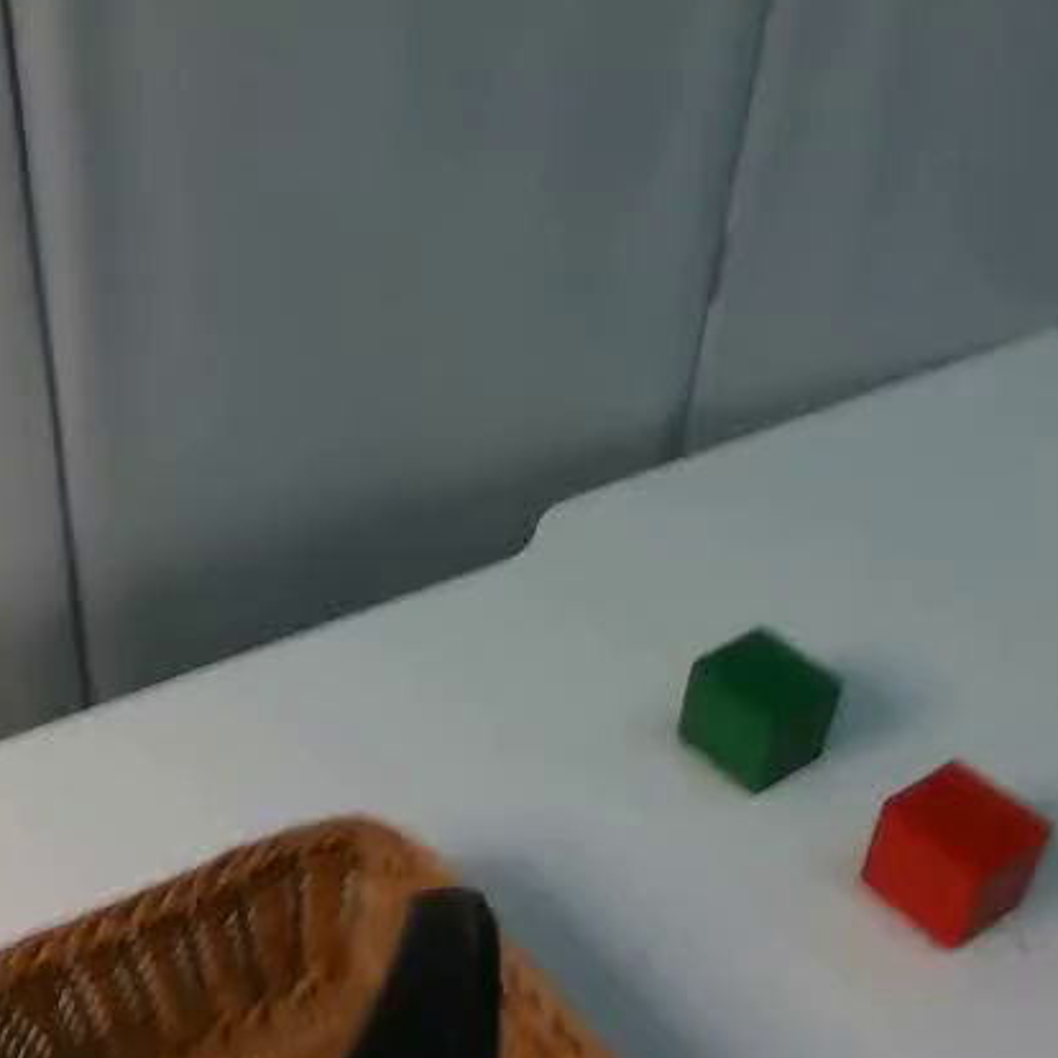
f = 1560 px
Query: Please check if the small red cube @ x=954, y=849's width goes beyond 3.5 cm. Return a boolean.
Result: True
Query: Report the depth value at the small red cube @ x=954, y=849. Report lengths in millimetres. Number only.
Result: 646
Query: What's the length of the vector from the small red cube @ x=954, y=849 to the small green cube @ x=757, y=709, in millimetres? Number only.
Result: 107
